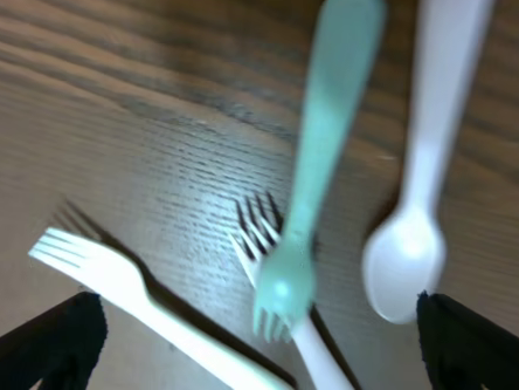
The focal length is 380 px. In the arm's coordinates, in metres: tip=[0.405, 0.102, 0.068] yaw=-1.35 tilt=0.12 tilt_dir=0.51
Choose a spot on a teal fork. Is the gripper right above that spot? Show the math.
Teal fork: at (353, 8)
Spot straight below the gripper: (261, 195)
Gap right in the image: about 0.033 m
Gap up in the image: about 0.076 m
Image right, in the arm's axes = (cos(yaw), sin(yaw)) = (cos(-1.35), sin(-1.35)) = (0.219, -0.976)
Image up, in the arm's axes = (-sin(yaw), cos(yaw)) = (0.976, 0.219)
Move = gap right * image right + gap up * image up = 0.033 * (0.219, -0.976) + 0.076 * (0.976, 0.219) = (0.081, -0.016) m
New position = tip + move = (0.405, 0.102) + (0.081, -0.016) = (0.486, 0.086) m
Distance to move = sqrt(0.081^2 + (-0.016)^2) = 0.083 m
Lined up (within 0.02 m)? 0.083 >= 0.02, so no
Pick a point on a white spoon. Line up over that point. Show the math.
White spoon: at (406, 247)
Spot straight below the gripper: (261, 195)
Gap right in the image: about 0.065 m
Gap up in the image: about -0.021 m
Image right, in the arm's axes = (cos(yaw), sin(yaw)) = (cos(-1.35), sin(-1.35)) = (0.219, -0.976)
Image up, in the arm's axes = (-sin(yaw), cos(yaw)) = (0.976, 0.219)
Move = gap right * image right + gap up * image up = 0.065 * (0.219, -0.976) + (-0.021) * (0.976, 0.219) = (-0.006, -0.068) m
New position = tip + move = (0.405, 0.102) + (-0.006, -0.068) = (0.399, 0.034) m
Distance to move = sqrt((-0.006)^2 + (-0.068)^2) = 0.068 m
Lined up before the move (within 0.02 m)? 0.068 >= 0.02, so no
